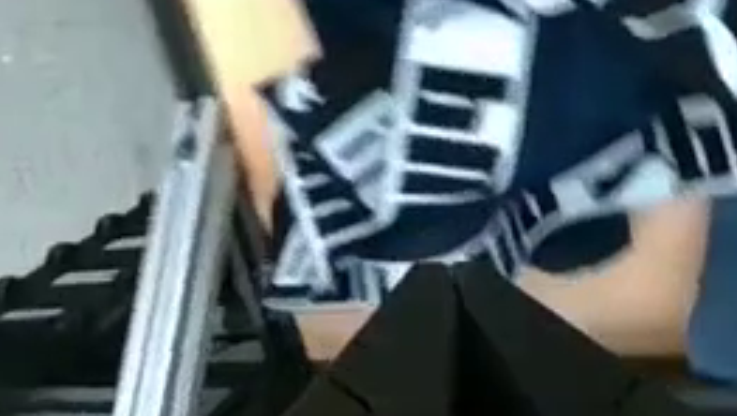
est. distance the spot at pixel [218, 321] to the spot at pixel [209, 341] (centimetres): 0.9
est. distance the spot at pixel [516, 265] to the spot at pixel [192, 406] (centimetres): 12.5
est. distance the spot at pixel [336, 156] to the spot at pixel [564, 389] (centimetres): 17.6
